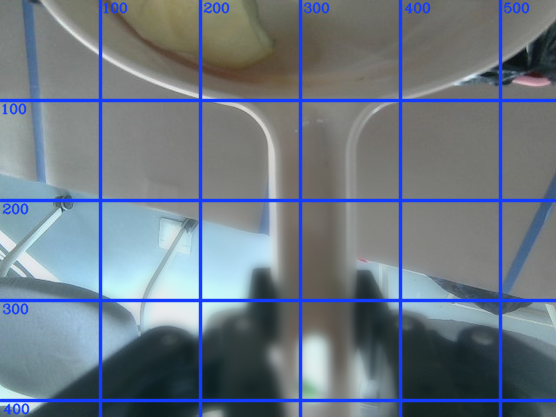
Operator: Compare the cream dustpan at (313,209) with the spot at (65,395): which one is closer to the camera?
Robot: It's the spot at (65,395).
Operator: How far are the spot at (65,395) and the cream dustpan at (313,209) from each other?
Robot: About 0.087 m apart.
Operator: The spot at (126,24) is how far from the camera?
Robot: Roughly 0.152 m.
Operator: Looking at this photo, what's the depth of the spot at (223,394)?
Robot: I'd estimate 0.081 m.
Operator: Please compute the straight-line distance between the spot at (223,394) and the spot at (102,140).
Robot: They're about 0.428 m apart.
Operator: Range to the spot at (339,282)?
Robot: Roughly 0.137 m.
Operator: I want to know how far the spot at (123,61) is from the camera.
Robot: Approximately 0.132 m.
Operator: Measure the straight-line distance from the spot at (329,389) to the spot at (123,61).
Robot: Best guess: 0.132 m.
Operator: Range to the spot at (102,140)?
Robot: Its depth is about 0.448 m.
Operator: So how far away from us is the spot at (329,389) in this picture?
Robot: The camera is 0.141 m from the spot at (329,389).
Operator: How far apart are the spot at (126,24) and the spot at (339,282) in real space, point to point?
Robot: Somewhere around 0.124 m.
